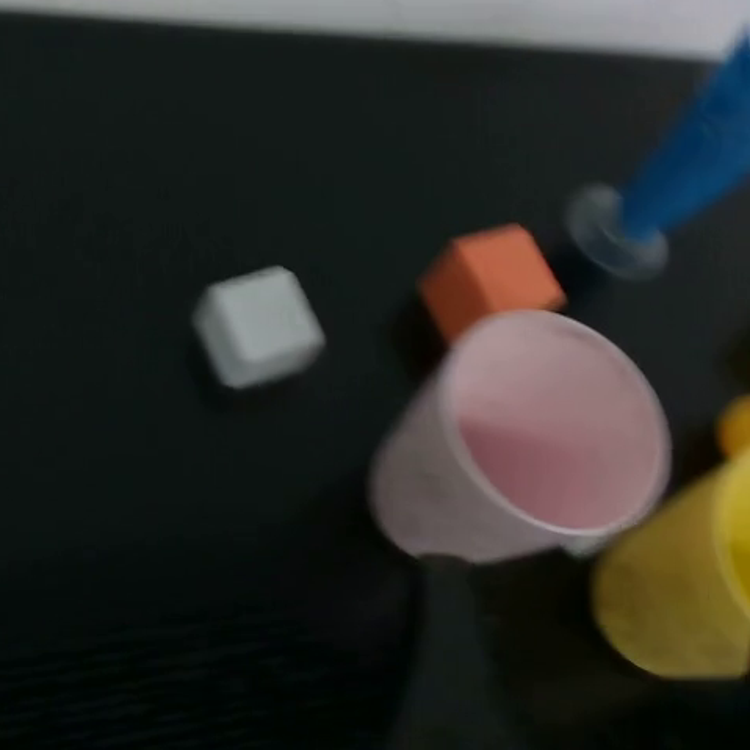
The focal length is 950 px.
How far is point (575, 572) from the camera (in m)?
0.38
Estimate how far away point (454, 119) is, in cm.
50.3
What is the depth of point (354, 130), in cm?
47.9
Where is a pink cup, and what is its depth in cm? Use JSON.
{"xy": [526, 439], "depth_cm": 34.8}
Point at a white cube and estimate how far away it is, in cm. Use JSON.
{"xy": [259, 324], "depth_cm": 37.1}
